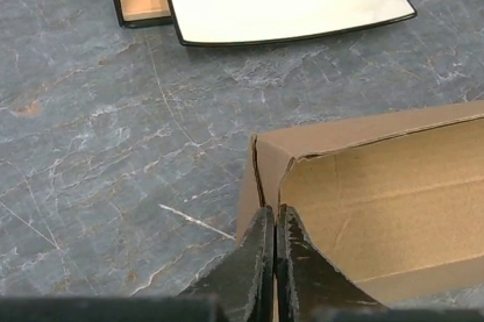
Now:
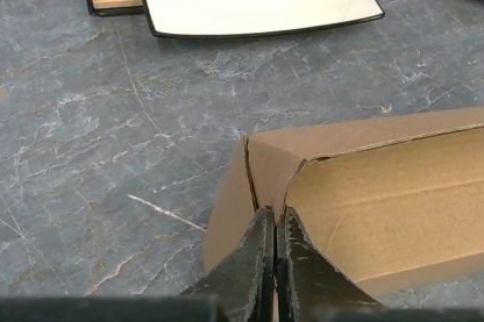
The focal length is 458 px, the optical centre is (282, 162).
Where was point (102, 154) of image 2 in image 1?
[134, 164]
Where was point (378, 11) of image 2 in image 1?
[410, 10]
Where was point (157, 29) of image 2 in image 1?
[185, 38]
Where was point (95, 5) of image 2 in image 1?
[125, 17]
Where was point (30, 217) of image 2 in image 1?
[65, 229]
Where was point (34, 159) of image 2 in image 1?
[68, 171]
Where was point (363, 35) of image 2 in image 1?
[395, 36]
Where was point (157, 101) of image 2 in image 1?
[187, 110]
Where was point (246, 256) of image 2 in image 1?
on the gripper
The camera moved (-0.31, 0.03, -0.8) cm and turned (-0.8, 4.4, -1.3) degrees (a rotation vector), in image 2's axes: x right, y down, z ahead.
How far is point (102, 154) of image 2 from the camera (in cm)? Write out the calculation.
Match in image 1: (134, 164)
Lens distortion: small
With the camera's turn undone = (134, 164) rotated by (0.8, -4.4, 1.3) degrees = (94, 154)
Disparity in x = 94 - 102 = -8 px, too small to triangulate
Depth by eye ≈ 35.3 cm
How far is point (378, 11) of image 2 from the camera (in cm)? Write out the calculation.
Match in image 1: (410, 10)
Lens distortion: small
With the camera's turn undone = (410, 10) rotated by (0.8, -4.4, 1.3) degrees = (377, 8)
Disparity in y = 8 - 11 = -3 px, too small to triangulate
Depth by eye ≈ 42.3 cm
